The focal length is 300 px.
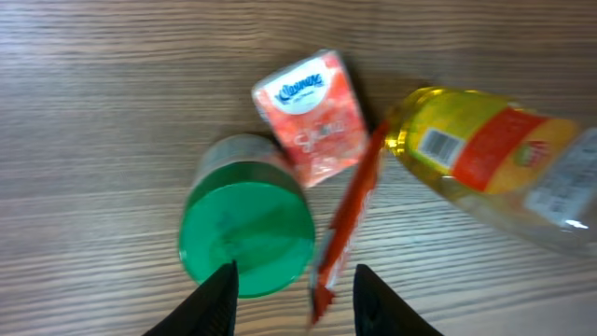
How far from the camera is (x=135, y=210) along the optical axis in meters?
0.214

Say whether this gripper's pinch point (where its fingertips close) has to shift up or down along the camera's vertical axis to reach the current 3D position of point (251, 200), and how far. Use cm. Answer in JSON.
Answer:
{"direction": "up", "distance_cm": 2.0}

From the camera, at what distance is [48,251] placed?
8.42 inches

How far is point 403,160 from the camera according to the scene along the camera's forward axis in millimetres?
209

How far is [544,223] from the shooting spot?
11.2 centimetres

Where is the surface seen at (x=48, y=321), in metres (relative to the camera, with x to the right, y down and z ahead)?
(-0.193, 0.121, 0.234)

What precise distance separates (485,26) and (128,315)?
349 mm

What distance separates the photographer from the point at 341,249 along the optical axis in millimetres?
121

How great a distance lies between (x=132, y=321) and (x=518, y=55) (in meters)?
0.365

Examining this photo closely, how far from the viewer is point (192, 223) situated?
0.134 metres

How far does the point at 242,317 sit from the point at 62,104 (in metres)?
0.213

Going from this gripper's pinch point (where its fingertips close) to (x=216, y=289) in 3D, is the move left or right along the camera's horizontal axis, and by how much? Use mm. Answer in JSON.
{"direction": "left", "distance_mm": 19}

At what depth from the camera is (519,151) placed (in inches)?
4.96

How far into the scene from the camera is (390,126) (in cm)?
21.4

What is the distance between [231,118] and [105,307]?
7.26 inches

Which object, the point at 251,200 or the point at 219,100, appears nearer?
the point at 251,200

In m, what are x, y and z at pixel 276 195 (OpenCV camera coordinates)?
(-0.009, 0.013, 0.136)

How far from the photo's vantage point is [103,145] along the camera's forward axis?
0.637ft

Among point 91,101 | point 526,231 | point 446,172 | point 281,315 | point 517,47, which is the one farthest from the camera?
point 281,315

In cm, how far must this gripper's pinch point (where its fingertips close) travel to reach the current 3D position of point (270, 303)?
19.1

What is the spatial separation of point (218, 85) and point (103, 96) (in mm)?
70

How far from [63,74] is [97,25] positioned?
35mm

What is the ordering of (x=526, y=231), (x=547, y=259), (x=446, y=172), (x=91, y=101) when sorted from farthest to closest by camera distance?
(x=547, y=259) → (x=91, y=101) → (x=446, y=172) → (x=526, y=231)

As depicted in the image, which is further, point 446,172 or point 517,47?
point 517,47

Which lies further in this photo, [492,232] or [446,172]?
[492,232]

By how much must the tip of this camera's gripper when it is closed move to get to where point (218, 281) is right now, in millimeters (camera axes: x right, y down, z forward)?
(-20, -5, -16)

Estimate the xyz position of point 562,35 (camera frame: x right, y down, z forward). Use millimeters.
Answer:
(196, -97, 220)
